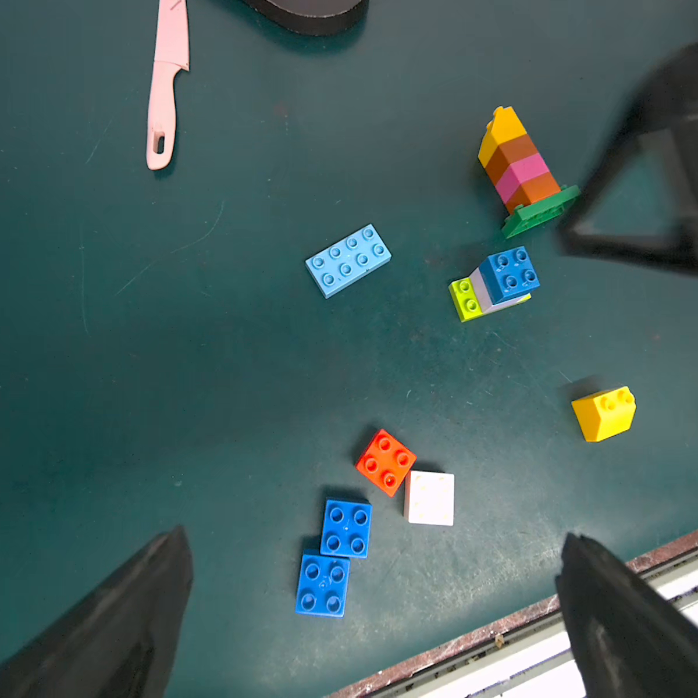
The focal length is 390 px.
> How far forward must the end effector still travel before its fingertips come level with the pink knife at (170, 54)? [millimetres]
~345 mm
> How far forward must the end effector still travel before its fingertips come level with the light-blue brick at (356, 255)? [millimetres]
~245 mm
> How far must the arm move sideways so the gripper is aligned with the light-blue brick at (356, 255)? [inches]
left 0.6 in
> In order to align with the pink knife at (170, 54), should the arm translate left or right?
left
